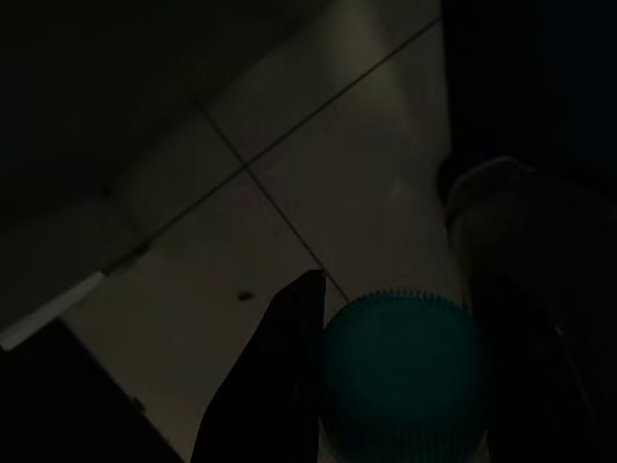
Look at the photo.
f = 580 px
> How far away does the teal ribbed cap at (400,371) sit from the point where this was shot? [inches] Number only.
3.4
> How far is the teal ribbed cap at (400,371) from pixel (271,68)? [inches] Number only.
21.0
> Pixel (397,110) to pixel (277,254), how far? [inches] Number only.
7.9
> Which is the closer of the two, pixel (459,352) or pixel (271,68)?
pixel (459,352)
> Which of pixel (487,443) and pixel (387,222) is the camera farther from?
pixel (387,222)
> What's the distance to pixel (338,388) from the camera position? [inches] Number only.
3.4
